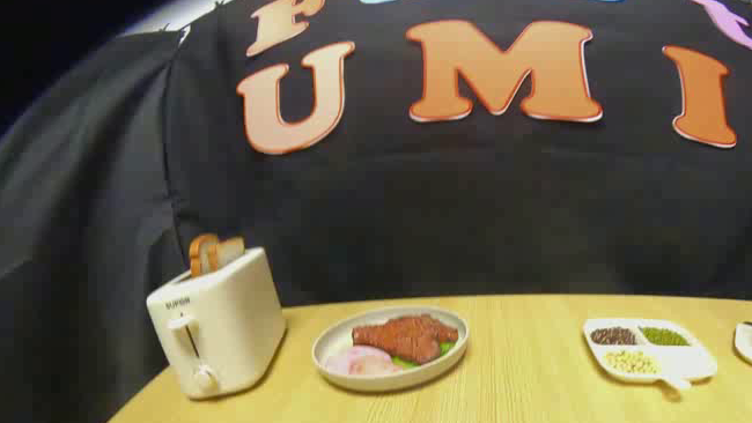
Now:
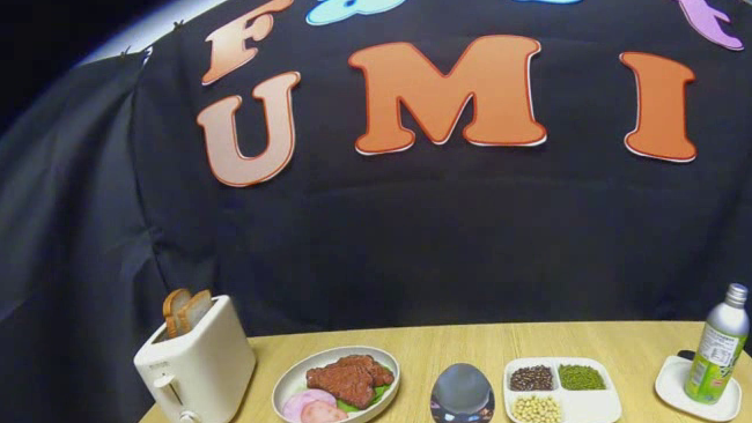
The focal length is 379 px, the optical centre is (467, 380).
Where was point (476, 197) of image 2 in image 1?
[531, 167]
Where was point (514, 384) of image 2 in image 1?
[598, 340]
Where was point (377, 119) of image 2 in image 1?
[434, 88]
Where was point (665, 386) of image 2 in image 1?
[745, 348]
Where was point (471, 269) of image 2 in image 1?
[524, 241]
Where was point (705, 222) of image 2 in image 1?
[746, 204]
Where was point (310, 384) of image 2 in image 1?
[357, 341]
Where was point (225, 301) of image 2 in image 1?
[258, 252]
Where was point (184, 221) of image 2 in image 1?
[211, 190]
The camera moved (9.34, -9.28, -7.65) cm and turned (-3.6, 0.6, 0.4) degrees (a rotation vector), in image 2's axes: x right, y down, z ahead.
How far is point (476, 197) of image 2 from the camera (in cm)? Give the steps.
In image 1: (531, 167)
Lens distortion: too large to triangulate
Depth by eye ≈ 63.2 cm
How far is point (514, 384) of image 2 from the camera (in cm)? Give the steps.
In image 1: (598, 340)
Lens distortion: too large to triangulate
Depth by eye ≈ 52.6 cm
